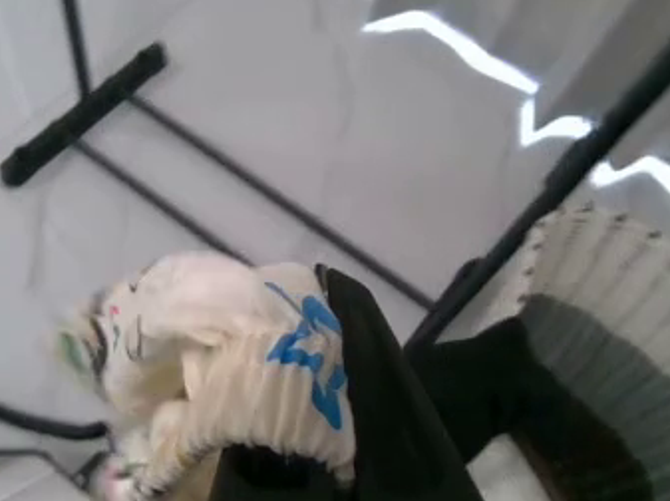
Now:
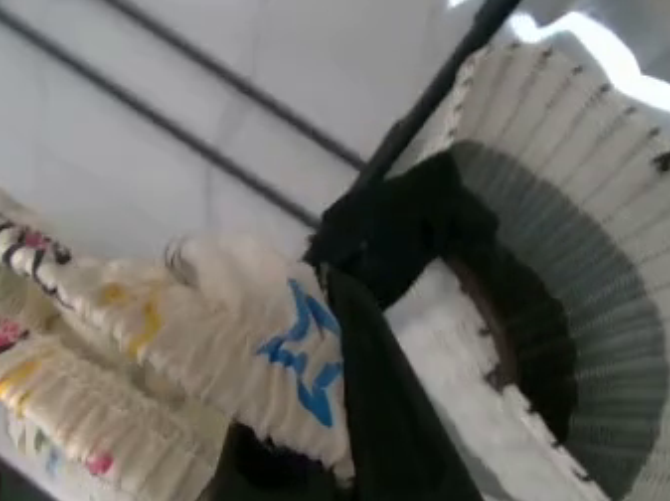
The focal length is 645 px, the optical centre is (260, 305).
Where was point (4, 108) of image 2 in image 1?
[88, 238]
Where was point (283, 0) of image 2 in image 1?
[356, 143]
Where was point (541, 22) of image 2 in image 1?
[618, 166]
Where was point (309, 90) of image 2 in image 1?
[379, 228]
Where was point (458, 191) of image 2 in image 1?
[528, 364]
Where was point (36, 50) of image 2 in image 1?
[122, 186]
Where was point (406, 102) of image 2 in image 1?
[477, 242]
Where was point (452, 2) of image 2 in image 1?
[523, 144]
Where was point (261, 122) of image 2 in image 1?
[330, 258]
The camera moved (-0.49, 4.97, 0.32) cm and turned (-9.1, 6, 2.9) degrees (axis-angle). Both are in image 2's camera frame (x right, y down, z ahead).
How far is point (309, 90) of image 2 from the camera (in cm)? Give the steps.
Match in image 1: (379, 228)
Lens distortion: small
With the camera's turn undone = (379, 228) rotated by (9.1, -6, -2.9) degrees = (306, 119)
Disparity in y = 119 − 90 = 29 px
Pixels from centre = 119 − 305 = -186 px
Depth = (focal length × move down − pixels from centre × move ahead) / disparity = (645 × 4.97 − (-186) × 0.32) / 29 = (3205.65 − (-59.52)) / 29 = 3265.17 / 29 = 112.6 cm
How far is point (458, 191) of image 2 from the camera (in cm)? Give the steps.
Match in image 1: (528, 364)
Lens distortion: small
With the camera's turn undone = (528, 364) rotated by (9.1, -6, -2.9) degrees = (452, 250)
Disparity in y = 250 − 191 = 59 px
Pixels from centre = 250 − 305 = -55 px
Depth = (focal length × move down − pixels from centre × move ahead) / disparity = (645 × 4.97 − (-55) × 0.32) / 59 = (3205.65 − (-17.6)) / 59 = 3223.25 / 59 = 54.6 cm
